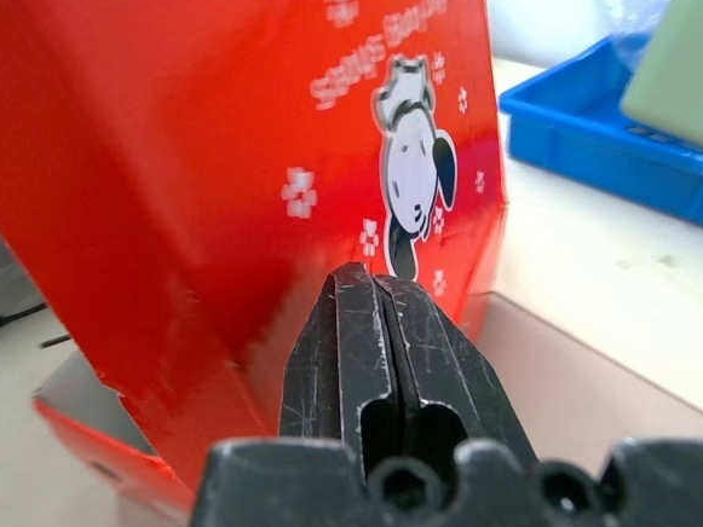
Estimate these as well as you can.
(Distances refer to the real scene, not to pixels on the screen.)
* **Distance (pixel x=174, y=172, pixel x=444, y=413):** 5.6 centimeters
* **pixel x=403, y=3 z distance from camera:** 13.6 centimeters
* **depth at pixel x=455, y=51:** 17.1 centimeters
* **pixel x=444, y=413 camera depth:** 6.1 centimeters
